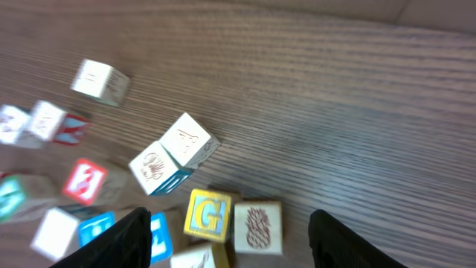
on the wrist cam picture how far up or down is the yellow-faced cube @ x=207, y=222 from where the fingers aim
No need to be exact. Roughly 5 cm down.
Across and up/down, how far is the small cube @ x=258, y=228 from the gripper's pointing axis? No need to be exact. You'd move 1 cm right and 5 cm down.
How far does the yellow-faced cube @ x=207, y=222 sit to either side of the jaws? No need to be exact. Something like 2 cm left.
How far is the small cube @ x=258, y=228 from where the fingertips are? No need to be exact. 7 cm away.
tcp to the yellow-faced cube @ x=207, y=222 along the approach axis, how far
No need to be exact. Estimated 5 cm.
